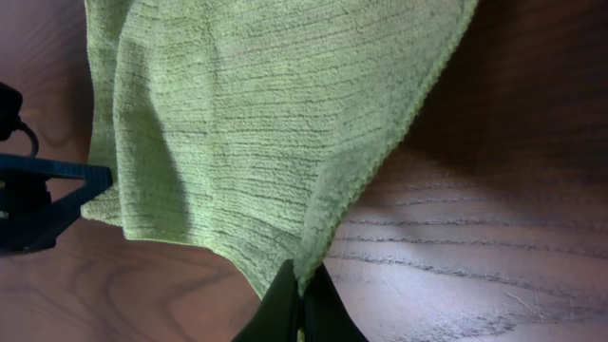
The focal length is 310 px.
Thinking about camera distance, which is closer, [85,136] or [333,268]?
[333,268]

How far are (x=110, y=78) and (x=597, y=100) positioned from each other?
287 millimetres

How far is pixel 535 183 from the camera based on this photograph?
111 mm

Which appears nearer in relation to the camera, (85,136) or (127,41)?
(127,41)

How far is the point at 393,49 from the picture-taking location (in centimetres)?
13.0

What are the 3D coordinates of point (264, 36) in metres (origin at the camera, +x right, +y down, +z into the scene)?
(-0.020, -0.071, 0.164)

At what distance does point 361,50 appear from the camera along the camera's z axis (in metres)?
0.139

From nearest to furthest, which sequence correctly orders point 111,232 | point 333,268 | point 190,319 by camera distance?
point 333,268, point 190,319, point 111,232

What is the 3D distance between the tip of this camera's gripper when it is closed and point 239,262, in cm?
10.2

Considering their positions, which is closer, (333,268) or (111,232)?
(333,268)

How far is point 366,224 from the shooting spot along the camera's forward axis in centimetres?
15.1

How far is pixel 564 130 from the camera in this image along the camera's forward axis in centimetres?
10.5

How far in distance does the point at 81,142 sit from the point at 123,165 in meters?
0.145

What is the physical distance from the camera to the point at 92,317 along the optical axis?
0.364 metres

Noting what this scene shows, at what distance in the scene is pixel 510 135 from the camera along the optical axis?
0.373ft

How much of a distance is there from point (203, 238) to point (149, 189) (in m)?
0.055

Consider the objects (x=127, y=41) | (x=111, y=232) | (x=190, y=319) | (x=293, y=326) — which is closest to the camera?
(x=293, y=326)

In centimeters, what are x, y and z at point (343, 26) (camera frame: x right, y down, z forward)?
(1.9, -6.6, 14.1)

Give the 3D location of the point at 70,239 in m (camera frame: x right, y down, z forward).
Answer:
(-0.281, 0.086, 0.372)

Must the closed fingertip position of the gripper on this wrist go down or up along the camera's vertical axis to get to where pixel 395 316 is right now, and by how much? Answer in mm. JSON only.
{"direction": "down", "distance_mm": 36}

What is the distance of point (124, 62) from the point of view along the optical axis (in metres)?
0.220

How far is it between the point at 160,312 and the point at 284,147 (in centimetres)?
21.3

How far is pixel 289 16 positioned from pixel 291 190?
0.088 m

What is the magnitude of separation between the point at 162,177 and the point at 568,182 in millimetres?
221

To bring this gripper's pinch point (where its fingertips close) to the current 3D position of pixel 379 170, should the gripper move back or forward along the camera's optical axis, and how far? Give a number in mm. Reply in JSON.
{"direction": "forward", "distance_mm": 49}

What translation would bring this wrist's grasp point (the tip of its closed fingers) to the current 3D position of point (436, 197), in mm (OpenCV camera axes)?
(58, -23, 36)

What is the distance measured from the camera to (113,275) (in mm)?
317
